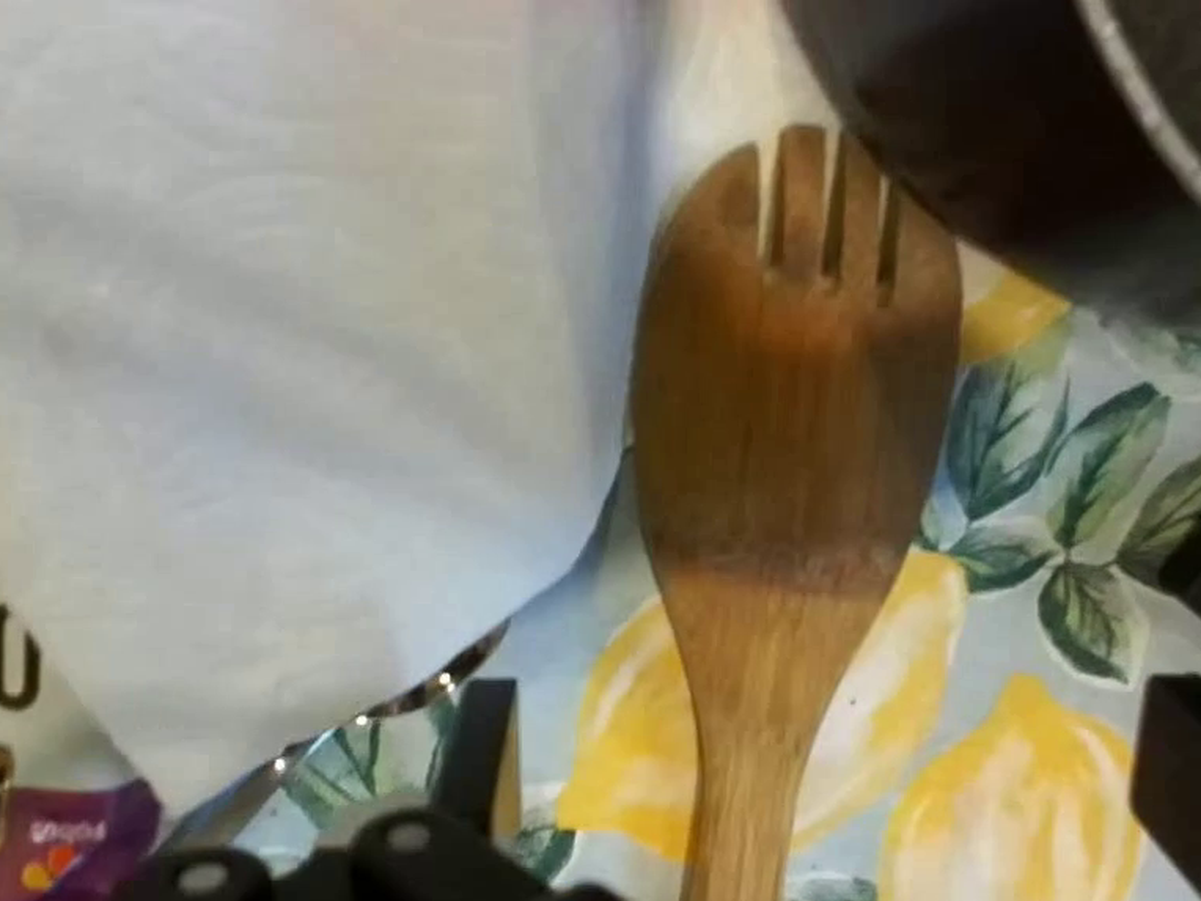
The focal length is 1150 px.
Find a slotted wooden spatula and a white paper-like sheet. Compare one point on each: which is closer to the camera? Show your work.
Slotted wooden spatula: at (785, 441), depth ~ 21.0 cm
White paper-like sheet: at (235, 346), depth ~ 14.6 cm
Depths: 14.6 < 21.0
Closer to the camera: white paper-like sheet
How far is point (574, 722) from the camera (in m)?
0.229
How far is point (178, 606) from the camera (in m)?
0.145
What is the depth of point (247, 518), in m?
0.150
